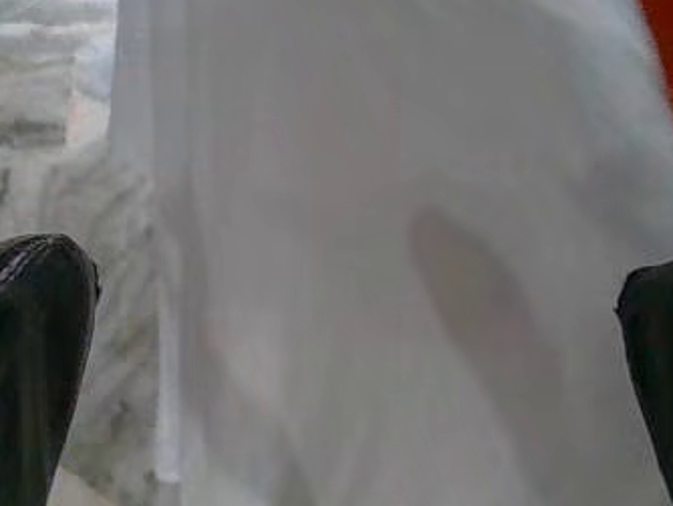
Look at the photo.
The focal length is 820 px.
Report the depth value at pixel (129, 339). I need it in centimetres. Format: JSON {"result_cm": 102.0}
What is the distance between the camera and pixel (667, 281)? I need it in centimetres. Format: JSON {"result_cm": 9.8}
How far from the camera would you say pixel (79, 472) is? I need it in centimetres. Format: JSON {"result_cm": 90.0}
